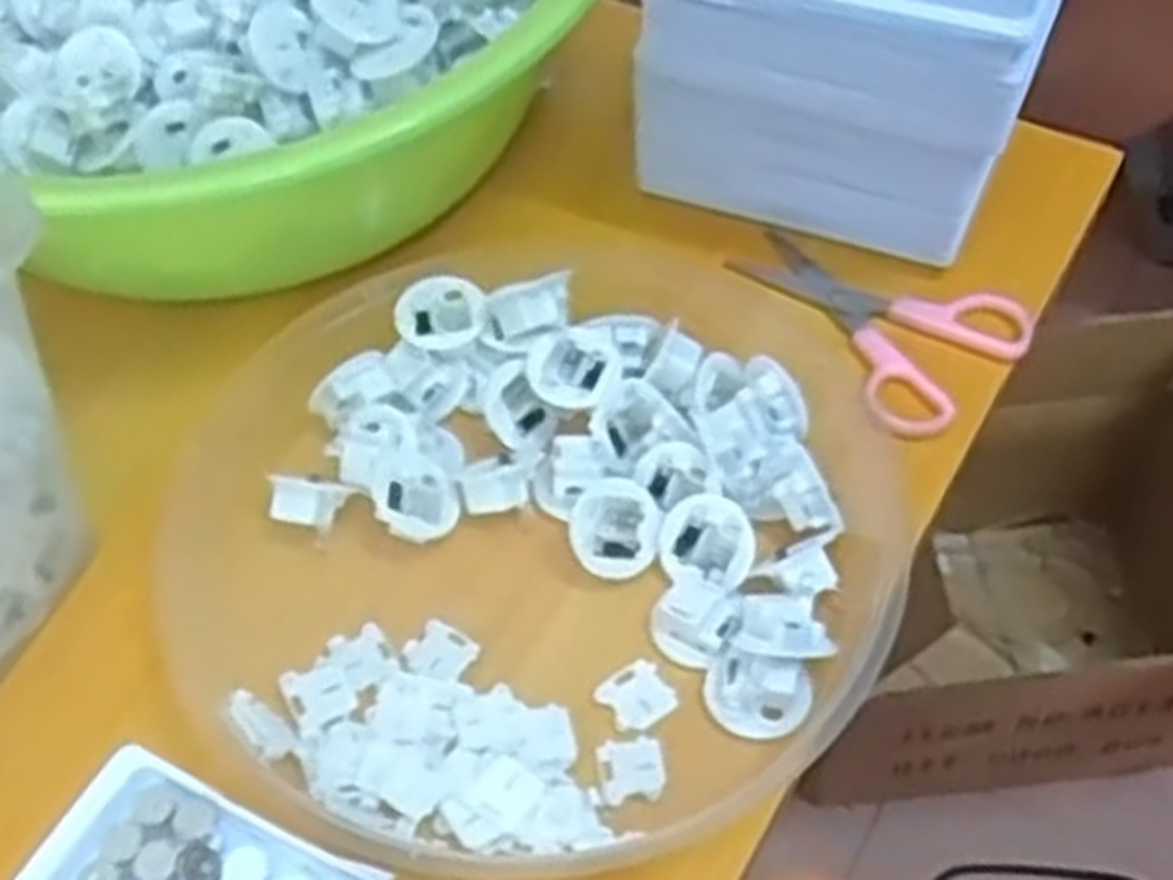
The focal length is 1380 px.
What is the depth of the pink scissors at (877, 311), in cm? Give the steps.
Edge pixels: (766, 229), (953, 422)
Real span across the view ≈ 10.2 cm
Span in the image = √((953 - 766)² + (422 - 229)²) = 269 px
Depth = focal length × real span / span in the image = 1380 × 10.2 / 269 = 52.3 cm
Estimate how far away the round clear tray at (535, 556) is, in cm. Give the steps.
Edge pixels: (156, 556), (909, 556)
Real span across the view ≈ 25.3 cm
Span in the image = 909 - 156 = 753 px
Depth = focal length × real span / span in the image = 1380 × 25.3 / 753 = 46.4 cm
